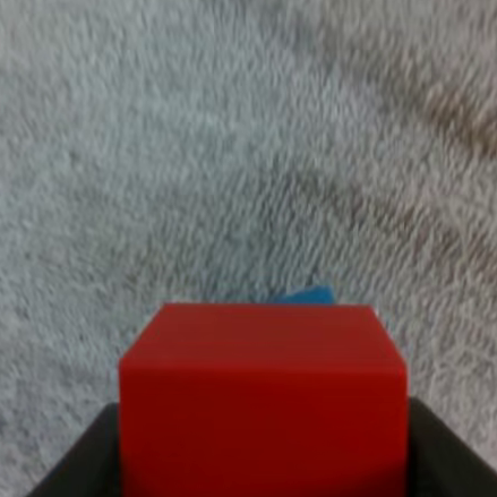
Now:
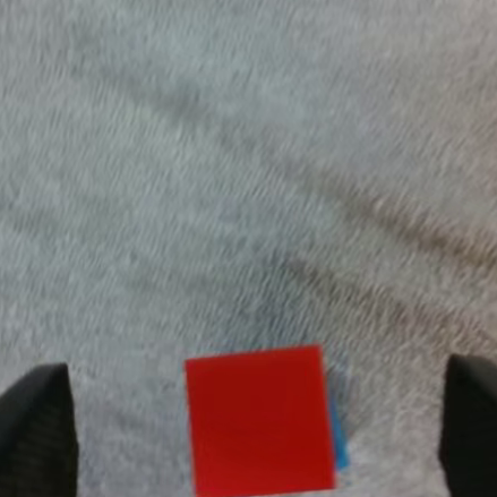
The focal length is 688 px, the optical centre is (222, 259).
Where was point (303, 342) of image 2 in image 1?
[313, 278]
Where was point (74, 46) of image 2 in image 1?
out of view
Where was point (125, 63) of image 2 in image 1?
out of view
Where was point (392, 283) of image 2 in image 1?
[441, 202]
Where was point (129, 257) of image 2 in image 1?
[69, 157]
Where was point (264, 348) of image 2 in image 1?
[259, 286]
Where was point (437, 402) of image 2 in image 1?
[485, 360]
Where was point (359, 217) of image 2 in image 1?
[399, 110]
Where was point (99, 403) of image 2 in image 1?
[35, 352]
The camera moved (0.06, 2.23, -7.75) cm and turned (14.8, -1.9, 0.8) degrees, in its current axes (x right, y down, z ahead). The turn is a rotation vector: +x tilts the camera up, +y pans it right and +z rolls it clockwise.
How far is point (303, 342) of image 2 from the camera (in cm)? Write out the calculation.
In image 1: (313, 278)
Lens distortion: small
Without the rotation = (313, 278) rotated by (-14.8, 1.9, -0.8) degrees = (342, 460)
Shift in y = 460 - 342 = 118 px
Pixels from centre = 460 - 259 = 201 px
Depth = (focal length · move down - pixels from centre · move ahead) / shift = (688 · 2.23 - 201 · (-7.75)) / 118 = (1534.24 - (-1557.75)) / 118 = 3091.99 / 118 = 26.2 cm
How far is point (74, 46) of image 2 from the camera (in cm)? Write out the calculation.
In image 1: out of view, so can't triangulate
Estimated depth ≈ 27.5 cm
